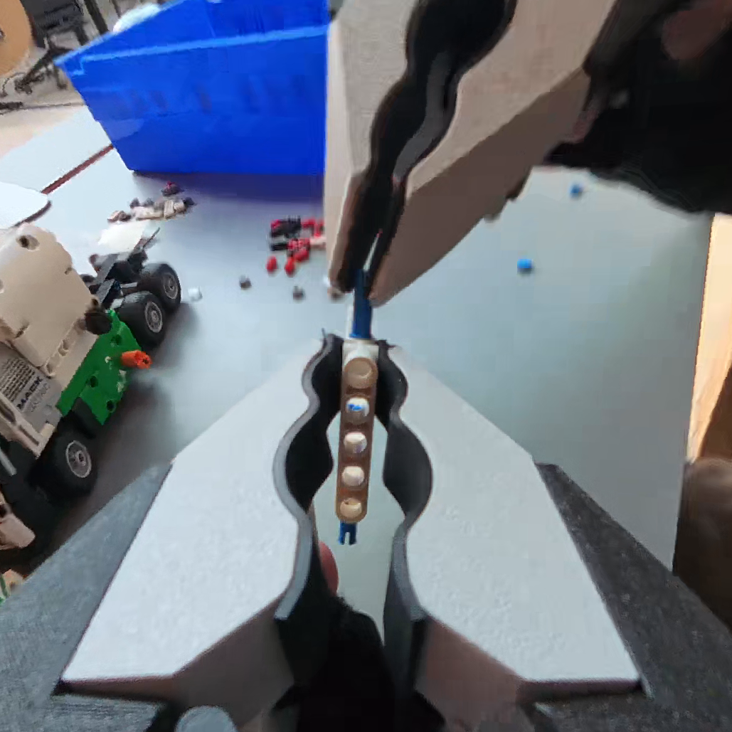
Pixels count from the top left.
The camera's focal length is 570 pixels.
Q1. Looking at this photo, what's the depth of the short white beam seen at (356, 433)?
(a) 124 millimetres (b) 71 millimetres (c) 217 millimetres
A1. a

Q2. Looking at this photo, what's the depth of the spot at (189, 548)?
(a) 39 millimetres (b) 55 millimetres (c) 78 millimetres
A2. c

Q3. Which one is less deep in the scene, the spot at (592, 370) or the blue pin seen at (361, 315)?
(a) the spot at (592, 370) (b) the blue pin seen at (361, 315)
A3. b

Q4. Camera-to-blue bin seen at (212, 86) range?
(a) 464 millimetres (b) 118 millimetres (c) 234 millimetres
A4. a

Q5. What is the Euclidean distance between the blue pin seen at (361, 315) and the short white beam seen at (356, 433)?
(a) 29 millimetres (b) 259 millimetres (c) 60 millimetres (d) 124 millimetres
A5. a

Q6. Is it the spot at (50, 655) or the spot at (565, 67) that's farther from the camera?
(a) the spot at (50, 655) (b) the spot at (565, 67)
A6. b

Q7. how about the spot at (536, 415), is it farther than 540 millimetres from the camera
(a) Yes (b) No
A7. b

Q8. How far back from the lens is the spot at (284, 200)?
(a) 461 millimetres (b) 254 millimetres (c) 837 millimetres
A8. a

